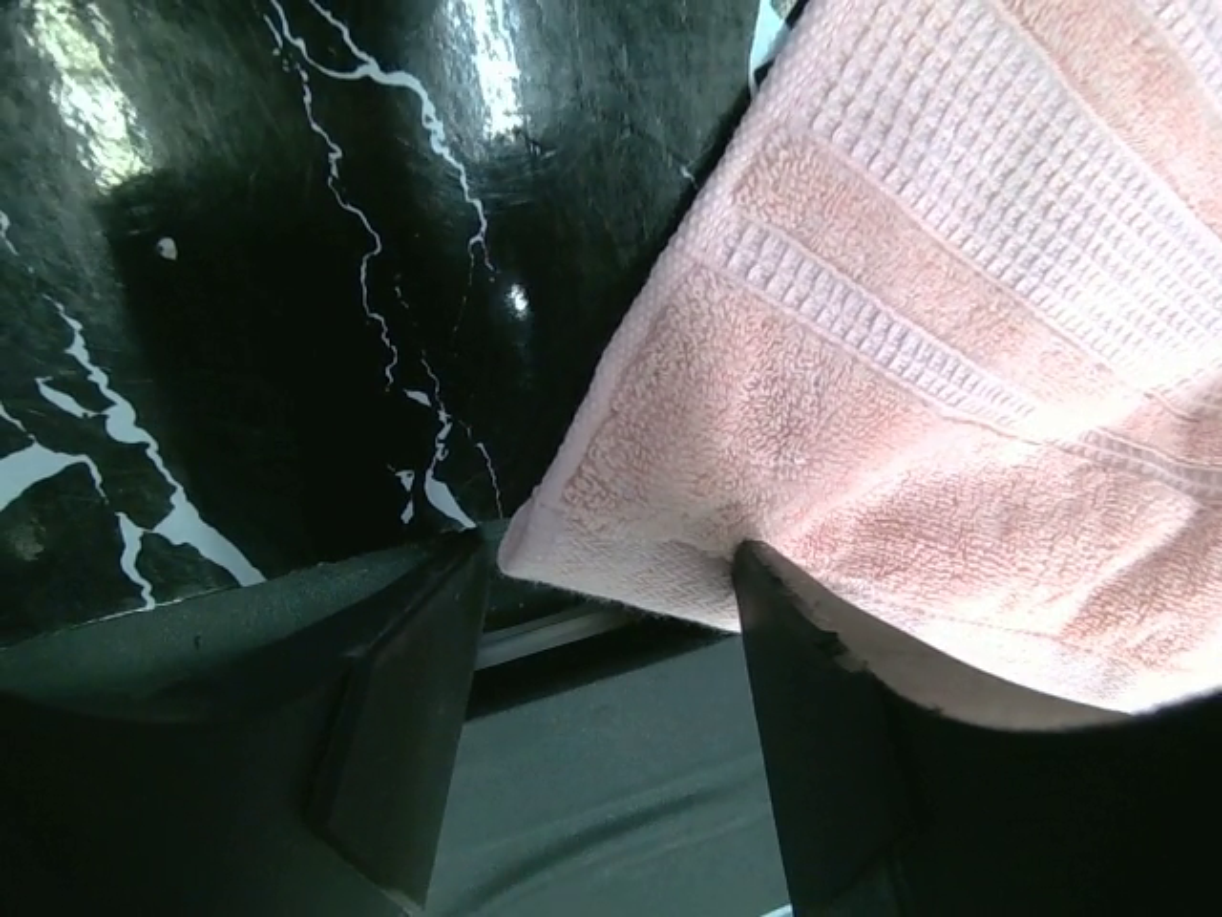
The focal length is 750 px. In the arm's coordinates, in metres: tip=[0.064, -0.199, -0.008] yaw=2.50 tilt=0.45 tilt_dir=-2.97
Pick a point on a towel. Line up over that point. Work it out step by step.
Towel: pixel (913, 358)
Where the gripper would land: (604, 562)
Error right in the image ≈ 0.055 m
Error up in the image ≈ 0.042 m
Image right, in the arm's axes = (cos(yaw), sin(yaw)) = (cos(2.50), sin(2.50)) = (-0.801, 0.598)
Image up, in the arm's axes = (-sin(yaw), cos(yaw)) = (-0.598, -0.801)
Move = error right * image right + error up * image up = 0.055 * (-0.801, 0.598) + 0.042 * (-0.598, -0.801) = (-0.069, -0.001) m
New position = tip + move = (0.064, -0.199) + (-0.069, -0.001) = (-0.005, -0.200) m
Distance to move = sqrt((-0.069)^2 + (-0.001)^2) = 0.069 m
Already lined up (within 0.02 m)? 0.069 >= 0.02, so no
